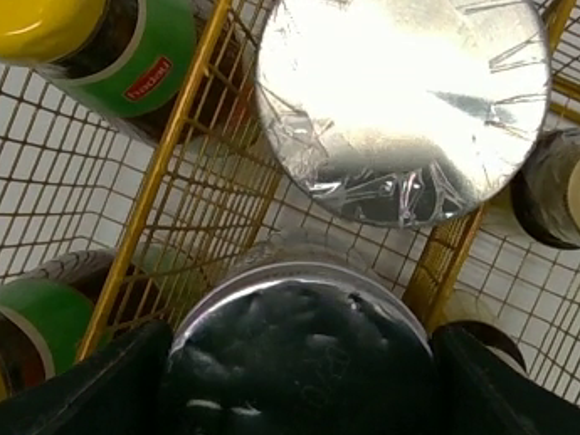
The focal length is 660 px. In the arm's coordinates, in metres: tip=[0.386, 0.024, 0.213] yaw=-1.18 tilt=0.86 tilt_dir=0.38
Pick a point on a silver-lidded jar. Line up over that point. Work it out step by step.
Silver-lidded jar: pixel (303, 412)
Where the gripper would land: (303, 336)
Error right in the image ≈ 0.002 m
Error up in the image ≈ -0.009 m
Image right, in the arm's axes = (cos(yaw), sin(yaw)) = (cos(-1.18), sin(-1.18)) = (0.381, -0.925)
Image up, in the arm's axes = (-sin(yaw), cos(yaw)) = (0.925, 0.381)
Move = error right × image right + error up × image up = 0.002 × (0.381, -0.925) + (-0.009) × (0.925, 0.381) = (-0.008, -0.005) m
Target = tip + move = (0.386, 0.024) + (-0.008, -0.005) = (0.378, 0.019) m
Length of the move = √((-0.008)² + (-0.005)²) = 0.009 m
Lined up before moving (within 0.02 m)? 0.009 < 0.02, so yes
